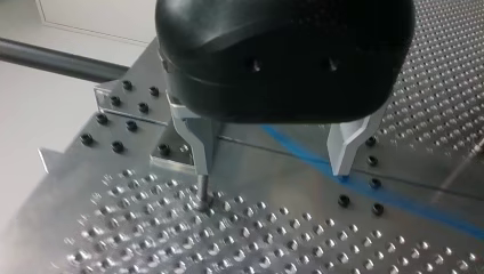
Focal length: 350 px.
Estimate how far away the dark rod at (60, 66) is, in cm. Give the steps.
Physical size ~ 2.9 cm
Opposite edges: (59, 74), (64, 53)
Size in pixels = sqrt((64 - 59)**2 + (74 - 53)**2) = 22 px
Depth = focal length * physical size / size in pixels = 350 * 2.9 / 22 = 46.1 cm
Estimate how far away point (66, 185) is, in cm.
29.1
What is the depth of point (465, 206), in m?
0.331
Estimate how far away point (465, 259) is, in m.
0.289
